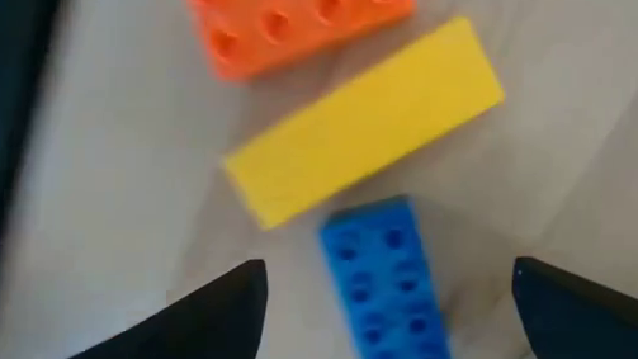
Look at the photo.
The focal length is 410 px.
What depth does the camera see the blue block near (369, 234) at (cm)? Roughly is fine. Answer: 12 cm
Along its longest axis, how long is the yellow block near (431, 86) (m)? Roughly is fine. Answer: 0.08 m
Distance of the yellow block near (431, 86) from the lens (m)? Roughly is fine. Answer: 0.11 m
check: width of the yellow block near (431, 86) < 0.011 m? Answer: no
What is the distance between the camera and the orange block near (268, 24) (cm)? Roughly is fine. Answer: 11 cm
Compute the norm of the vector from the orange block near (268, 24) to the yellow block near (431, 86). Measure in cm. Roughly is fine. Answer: 5 cm
